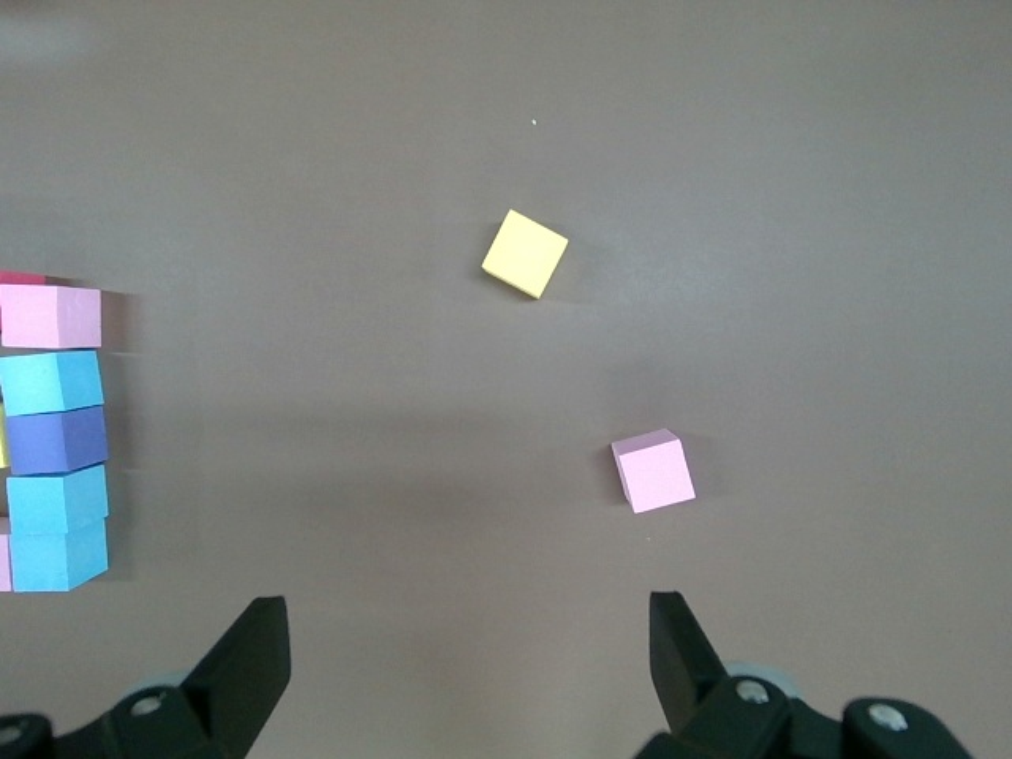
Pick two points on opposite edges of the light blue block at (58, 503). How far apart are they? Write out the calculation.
Physical size ≈ 5.9 cm
Edges: (55, 475), (62, 532)
Size in pixels = √((62 - 55)² + (532 - 475)²) = 57 px
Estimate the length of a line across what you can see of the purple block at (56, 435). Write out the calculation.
Physical size ≈ 6.0 cm
Edges: (53, 413), (61, 471)
Size in pixels = √((61 - 53)² + (471 - 413)²) = 59 px
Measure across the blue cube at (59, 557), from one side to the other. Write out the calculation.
Physical size ≈ 6.0 cm
Edges: (56, 534), (64, 590)
Size in pixels = √((64 - 56)² + (590 - 534)²) = 57 px
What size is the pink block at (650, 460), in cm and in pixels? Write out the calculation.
Physical size ≈ 7.1 cm
Edges: (644, 435), (663, 505)
Size in pixels = √((663 - 644)² + (505 - 435)²) = 73 px
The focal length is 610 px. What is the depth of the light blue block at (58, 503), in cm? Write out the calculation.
Distance = focal length × physical size / size in pixels = 610 × 5.9 / 57 = 63.1 cm
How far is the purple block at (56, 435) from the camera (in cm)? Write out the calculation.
Distance = focal length × physical size / size in pixels = 610 × 6.0 / 59 = 62.0 cm
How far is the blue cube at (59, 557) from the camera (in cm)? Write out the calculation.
Distance = focal length × physical size / size in pixels = 610 × 6.0 / 57 = 64.2 cm
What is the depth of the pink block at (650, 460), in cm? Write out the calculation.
Distance = focal length × physical size / size in pixels = 610 × 7.1 / 73 = 59.3 cm
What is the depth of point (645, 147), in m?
0.614
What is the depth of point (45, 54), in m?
0.636
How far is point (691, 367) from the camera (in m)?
0.633
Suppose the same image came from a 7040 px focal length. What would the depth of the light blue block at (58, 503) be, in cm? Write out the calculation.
Distance = focal length × physical size / size in pixels = 7040 × 5.9 / 57 = 728.7 cm
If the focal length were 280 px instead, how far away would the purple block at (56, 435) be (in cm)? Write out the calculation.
Distance = focal length × physical size / size in pixels = 280 × 6.0 / 59 = 28.5 cm
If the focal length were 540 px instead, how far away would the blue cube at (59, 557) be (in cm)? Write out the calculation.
Distance = focal length × physical size / size in pixels = 540 × 6.0 / 57 = 56.8 cm
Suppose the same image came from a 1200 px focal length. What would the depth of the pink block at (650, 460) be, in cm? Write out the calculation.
Distance = focal length × physical size / size in pixels = 1200 × 7.1 / 73 = 116.7 cm
